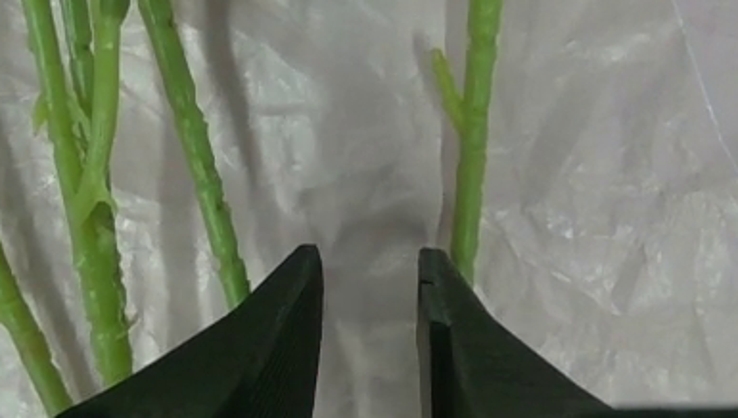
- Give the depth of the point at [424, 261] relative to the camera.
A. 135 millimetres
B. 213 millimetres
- A
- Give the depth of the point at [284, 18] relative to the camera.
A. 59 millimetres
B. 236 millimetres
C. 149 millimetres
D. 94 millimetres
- C
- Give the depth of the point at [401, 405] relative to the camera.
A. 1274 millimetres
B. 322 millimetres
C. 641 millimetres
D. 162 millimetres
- D
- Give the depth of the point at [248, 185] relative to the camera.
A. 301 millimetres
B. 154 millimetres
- B
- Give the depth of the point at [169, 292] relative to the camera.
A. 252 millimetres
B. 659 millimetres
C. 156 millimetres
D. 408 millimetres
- C
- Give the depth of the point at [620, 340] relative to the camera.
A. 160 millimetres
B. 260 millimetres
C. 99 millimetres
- A
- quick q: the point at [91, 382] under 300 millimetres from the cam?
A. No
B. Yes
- B
